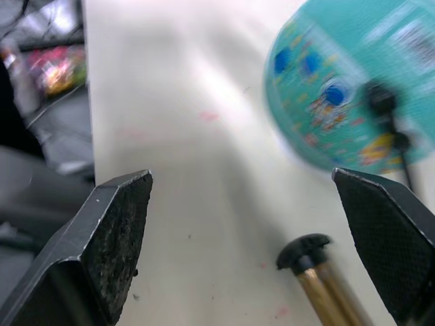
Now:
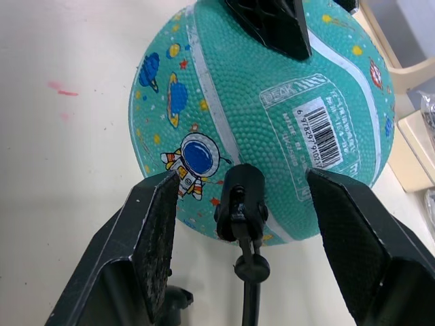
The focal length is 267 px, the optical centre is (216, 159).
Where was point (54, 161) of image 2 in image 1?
[214, 162]
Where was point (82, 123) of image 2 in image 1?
[223, 135]
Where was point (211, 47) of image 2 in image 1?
[322, 27]
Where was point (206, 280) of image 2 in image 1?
hidden
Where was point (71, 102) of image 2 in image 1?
[211, 123]
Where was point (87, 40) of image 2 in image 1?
[206, 83]
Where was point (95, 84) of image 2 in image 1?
[221, 108]
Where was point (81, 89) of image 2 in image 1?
[214, 114]
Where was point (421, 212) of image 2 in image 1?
out of view
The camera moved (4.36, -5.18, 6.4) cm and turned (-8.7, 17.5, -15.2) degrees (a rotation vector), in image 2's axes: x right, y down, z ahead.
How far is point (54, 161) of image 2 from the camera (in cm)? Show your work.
In image 1: (214, 162)
Lens distortion: small
Corrected for the turn = (214, 162) rotated by (8.7, -17.5, 15.2) degrees = (135, 109)
Disparity in x = 135 - 54 = 81 px
Pixels from centre = 135 - 216 = -81 px
Depth = (focal length * move right - pixels from centre * move ahead) / disparity = (267 * 4.36 - (-81) * 6.4) / 81 = (1164.12 - (-518.4)) / 81 = 1682.52 / 81 = 20.8 cm
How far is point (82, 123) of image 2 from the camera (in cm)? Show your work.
In image 1: (223, 135)
Lens distortion: small
Corrected for the turn = (223, 135) rotated by (8.7, -17.5, 15.2) degrees = (152, 83)
Disparity in x = 152 - 82 = 70 px
Pixels from centre = 152 - 216 = -64 px
Depth = (focal length * move right - pixels from centre * move ahead) / disparity = (267 * 4.36 - (-64) * 6.4) / 70 = (1164.12 - (-409.6)) / 70 = 1573.72 / 70 = 22.5 cm
